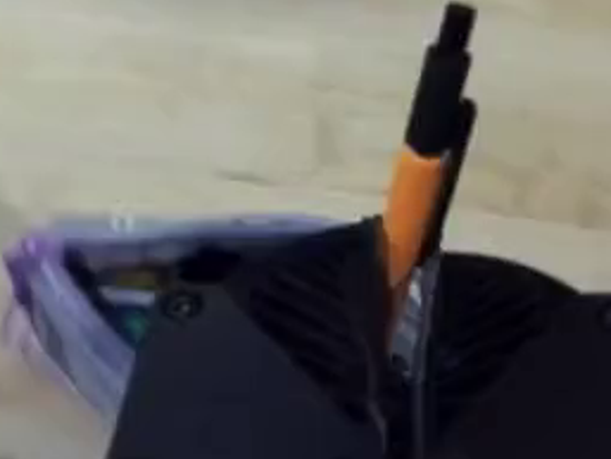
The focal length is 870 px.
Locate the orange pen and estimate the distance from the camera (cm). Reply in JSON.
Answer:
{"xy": [419, 189], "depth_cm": 19.0}

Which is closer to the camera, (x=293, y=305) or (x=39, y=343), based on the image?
(x=293, y=305)

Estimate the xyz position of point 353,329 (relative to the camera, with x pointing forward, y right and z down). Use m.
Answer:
(0.160, 0.009, 0.018)

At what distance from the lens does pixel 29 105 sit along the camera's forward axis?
493 millimetres

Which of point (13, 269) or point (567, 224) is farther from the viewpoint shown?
point (567, 224)

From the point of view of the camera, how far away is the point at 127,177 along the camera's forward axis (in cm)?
47.6

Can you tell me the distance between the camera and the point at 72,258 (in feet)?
1.194

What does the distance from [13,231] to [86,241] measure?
0.117 meters

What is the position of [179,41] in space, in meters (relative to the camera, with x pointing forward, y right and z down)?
(0.509, -0.072, -0.109)

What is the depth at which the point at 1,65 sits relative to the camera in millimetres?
504

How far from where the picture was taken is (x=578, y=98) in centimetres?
49.0

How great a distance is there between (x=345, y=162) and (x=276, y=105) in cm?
5.2

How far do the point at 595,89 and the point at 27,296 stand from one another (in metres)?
0.325

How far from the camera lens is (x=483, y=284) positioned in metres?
0.167

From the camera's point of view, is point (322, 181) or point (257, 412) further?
point (322, 181)

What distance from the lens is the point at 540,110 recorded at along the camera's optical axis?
0.488 metres

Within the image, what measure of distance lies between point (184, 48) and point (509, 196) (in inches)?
8.05

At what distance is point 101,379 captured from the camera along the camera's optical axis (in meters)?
0.373
